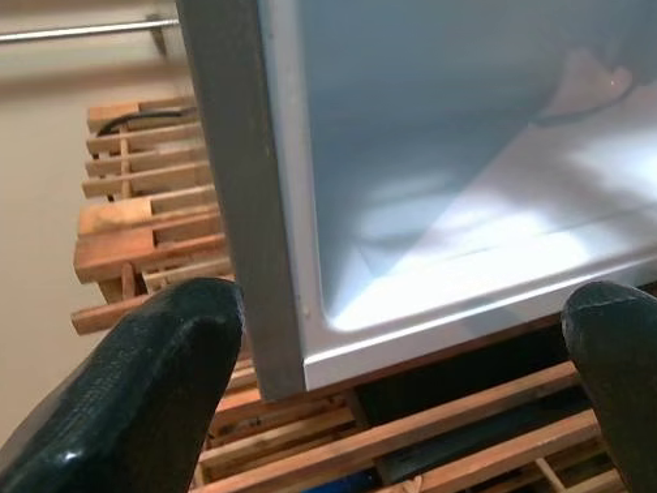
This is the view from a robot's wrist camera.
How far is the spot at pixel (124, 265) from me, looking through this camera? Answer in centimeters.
34.3 cm
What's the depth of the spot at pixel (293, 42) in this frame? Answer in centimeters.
15.2 cm
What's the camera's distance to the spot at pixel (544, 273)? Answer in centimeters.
27.5 cm
